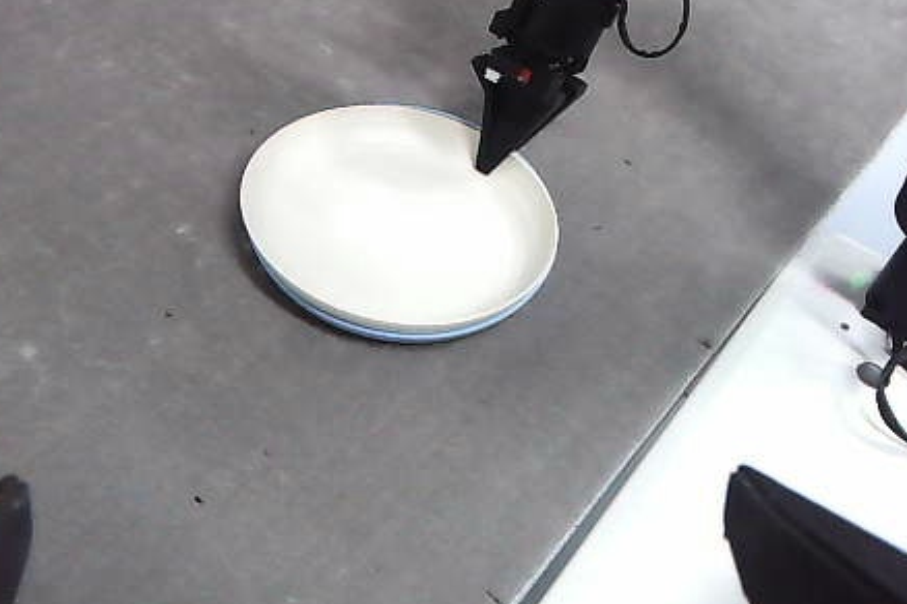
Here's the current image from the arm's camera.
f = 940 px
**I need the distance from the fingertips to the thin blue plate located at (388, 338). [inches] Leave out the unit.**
17.1

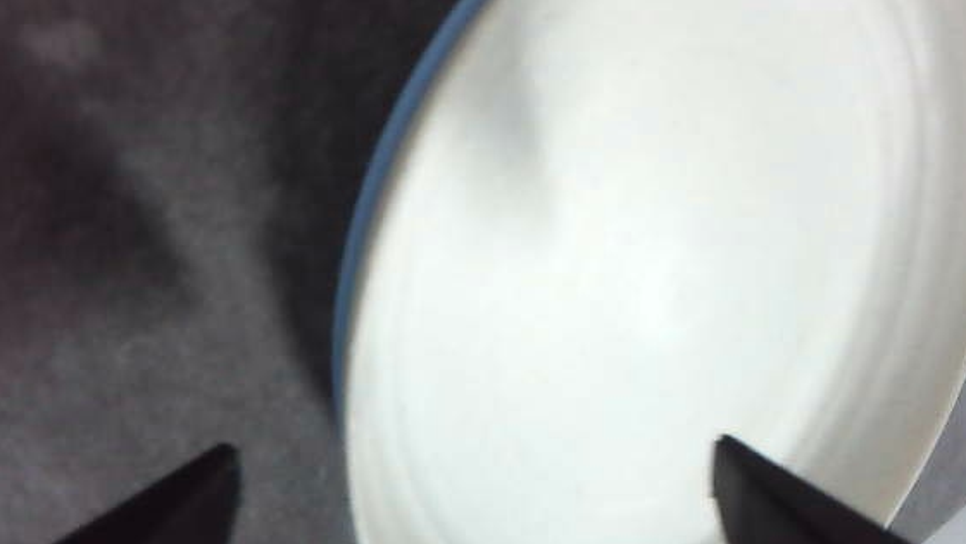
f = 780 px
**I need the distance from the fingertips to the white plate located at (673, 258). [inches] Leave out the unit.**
3.4

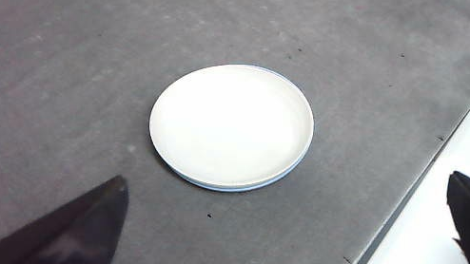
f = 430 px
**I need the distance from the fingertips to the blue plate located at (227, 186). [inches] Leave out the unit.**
15.5

